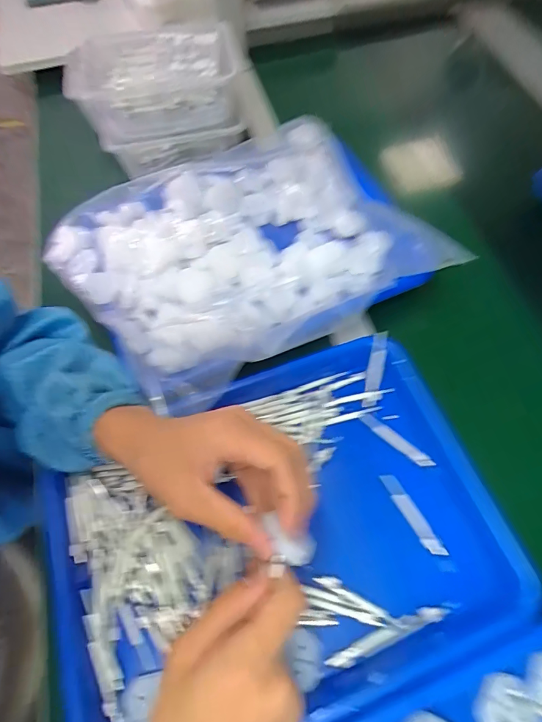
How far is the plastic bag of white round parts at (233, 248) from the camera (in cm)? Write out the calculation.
Edges: (153, 405), (452, 239)
Physical size ≈ 35.5 cm
Apparent size = √((452 − 153)² + (405 − 239)²) = 342 px
Focal length ≈ 400 px
Distance from the camera = focal length × physical size ÷ apparent size = 400 × 35.5 ÷ 342 = 41.5 cm
